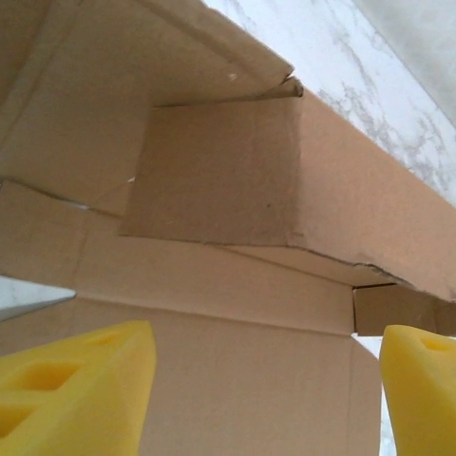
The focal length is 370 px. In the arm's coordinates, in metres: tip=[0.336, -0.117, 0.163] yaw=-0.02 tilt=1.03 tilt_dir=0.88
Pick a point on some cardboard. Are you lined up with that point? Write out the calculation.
Cardboard: pixel (278, 180)
Going straight down, the gripper lands at: (70, 322)
Offset right in the image ≈ -0.002 m
Offset up in the image ≈ 0.042 m
Image right, in the arm's axes = (cos(yaw), sin(yaw)) = (cos(-0.02), sin(-0.02)) = (1.000, -0.020)
Image up, in the arm's axes = (-sin(yaw), cos(yaw)) = (0.020, 1.000)
Move = offset right · image right + offset up · image up = -0.002 · (1.000, -0.020) + 0.042 · (0.020, 1.000) = (-0.001, 0.042) m
Goal = tip + move = (0.336, -0.117) + (-0.001, 0.042) = (0.335, -0.075) m
Length of the move = √((-0.001)² + 0.042²) = 0.042 m
Lined up (within 0.02 m)? 0.042 ≥ 0.02, so no
